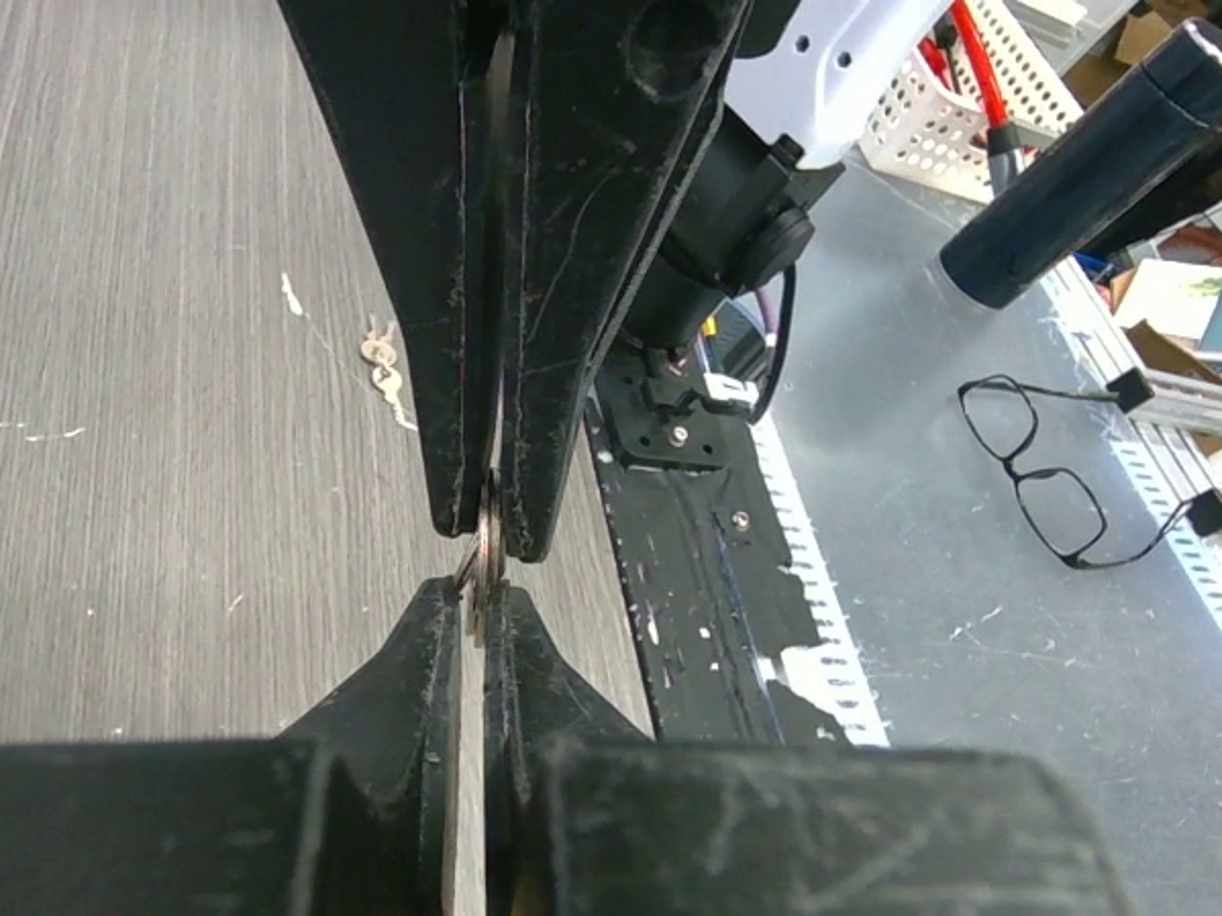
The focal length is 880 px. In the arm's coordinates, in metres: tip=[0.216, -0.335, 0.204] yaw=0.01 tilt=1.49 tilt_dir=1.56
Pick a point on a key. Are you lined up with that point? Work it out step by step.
Key: pixel (486, 555)
Spot straight below the gripper: (464, 600)
Gap right in the picture ≈ -0.002 m
Gap up in the picture ≈ -0.001 m
Picture right, in the arm's axes = (cos(yaw), sin(yaw)) = (cos(0.01), sin(0.01)) = (1.000, 0.010)
Picture up, in the arm's axes = (-sin(yaw), cos(yaw)) = (-0.010, 1.000)
Move = gap right × picture right + gap up × picture up = -0.002 × (1.000, 0.010) + (-0.001) × (-0.010, 1.000) = (-0.002, -0.001) m
Goal = tip + move = (0.216, -0.335) + (-0.002, -0.001) = (0.214, -0.336) m
Length of the move = √((-0.002)² + (-0.001)²) = 0.002 m
Lined up (within 0.02 m)? 0.002 < 0.02, so yes
